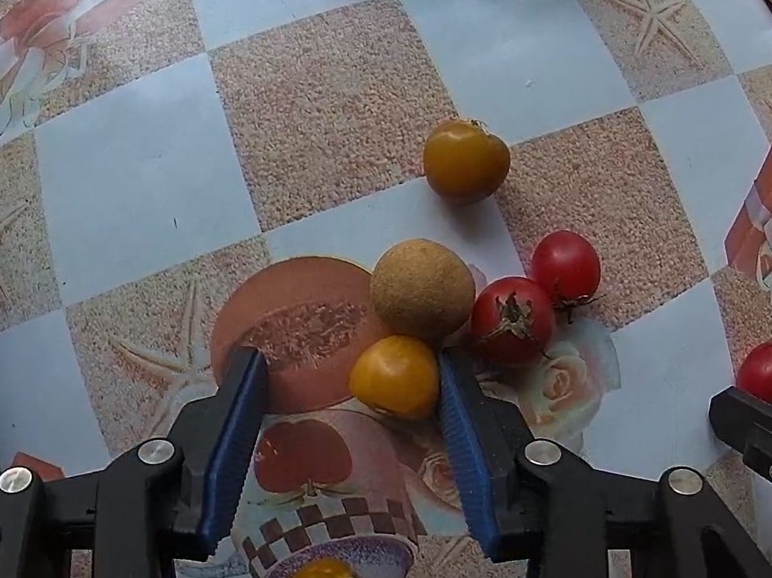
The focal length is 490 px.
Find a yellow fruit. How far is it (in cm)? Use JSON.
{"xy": [395, 373], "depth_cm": 11.0}
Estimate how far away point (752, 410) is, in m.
0.100
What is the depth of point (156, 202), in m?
0.134
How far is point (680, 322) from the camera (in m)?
0.128
